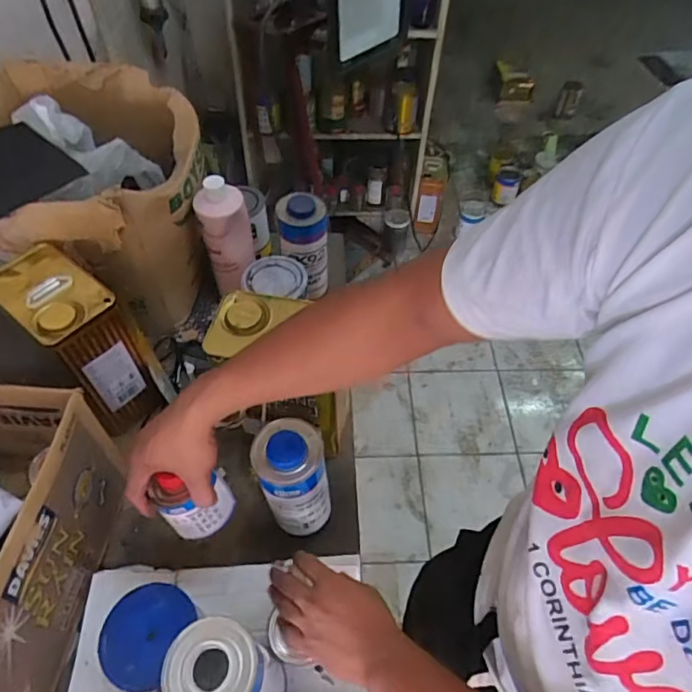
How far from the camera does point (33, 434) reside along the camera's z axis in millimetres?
716

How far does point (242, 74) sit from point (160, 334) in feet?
2.946

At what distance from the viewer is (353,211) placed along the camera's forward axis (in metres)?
2.042

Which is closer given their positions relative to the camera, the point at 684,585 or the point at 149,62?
the point at 684,585

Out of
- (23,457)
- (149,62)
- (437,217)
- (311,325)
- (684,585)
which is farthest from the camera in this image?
(437,217)

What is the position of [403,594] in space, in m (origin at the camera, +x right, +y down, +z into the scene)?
(0.144, 0.620, 1.290)

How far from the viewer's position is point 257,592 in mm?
675

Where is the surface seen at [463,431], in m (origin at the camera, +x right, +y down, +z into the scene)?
(0.359, 0.261, 1.582)

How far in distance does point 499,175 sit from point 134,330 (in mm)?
1980

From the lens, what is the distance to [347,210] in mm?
2039

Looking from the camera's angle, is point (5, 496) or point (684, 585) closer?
point (684, 585)

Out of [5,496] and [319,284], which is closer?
[5,496]

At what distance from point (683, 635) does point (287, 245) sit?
0.711 metres

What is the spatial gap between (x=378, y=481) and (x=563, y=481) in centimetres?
114.9

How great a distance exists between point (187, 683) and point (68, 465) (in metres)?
0.286

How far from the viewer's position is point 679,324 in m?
0.251

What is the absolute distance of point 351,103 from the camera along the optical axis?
1751 mm

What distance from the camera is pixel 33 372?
3.131 ft

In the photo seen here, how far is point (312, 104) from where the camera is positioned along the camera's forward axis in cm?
165.7

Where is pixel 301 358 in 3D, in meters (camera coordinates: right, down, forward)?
(-0.041, 0.011, 0.476)

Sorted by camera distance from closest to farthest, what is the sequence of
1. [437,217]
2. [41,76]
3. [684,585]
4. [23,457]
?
[684,585], [23,457], [41,76], [437,217]

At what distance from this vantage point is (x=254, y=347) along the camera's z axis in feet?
1.582

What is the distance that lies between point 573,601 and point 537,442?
129.7 cm
